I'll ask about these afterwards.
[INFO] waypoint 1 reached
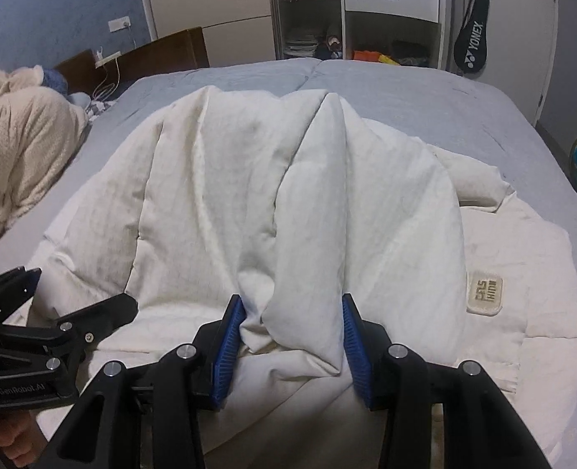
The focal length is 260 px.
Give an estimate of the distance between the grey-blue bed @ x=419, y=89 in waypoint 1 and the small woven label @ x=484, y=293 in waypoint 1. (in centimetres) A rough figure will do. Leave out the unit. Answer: 56
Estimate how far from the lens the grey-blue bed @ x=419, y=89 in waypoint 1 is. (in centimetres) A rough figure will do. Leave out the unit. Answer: 48
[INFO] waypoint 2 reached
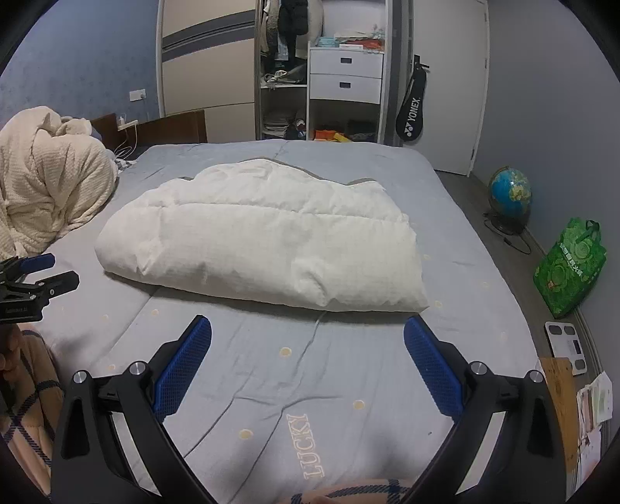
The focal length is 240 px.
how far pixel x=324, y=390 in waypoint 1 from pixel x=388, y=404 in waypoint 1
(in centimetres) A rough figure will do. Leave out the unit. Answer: 4
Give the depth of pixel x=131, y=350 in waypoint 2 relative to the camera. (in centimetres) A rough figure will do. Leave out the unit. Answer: 21
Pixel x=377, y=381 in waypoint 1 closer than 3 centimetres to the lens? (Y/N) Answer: N.
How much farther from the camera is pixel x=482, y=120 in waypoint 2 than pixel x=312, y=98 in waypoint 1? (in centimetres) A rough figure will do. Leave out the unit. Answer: 135
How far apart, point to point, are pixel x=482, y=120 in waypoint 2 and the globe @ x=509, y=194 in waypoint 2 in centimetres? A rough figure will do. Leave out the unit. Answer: 113
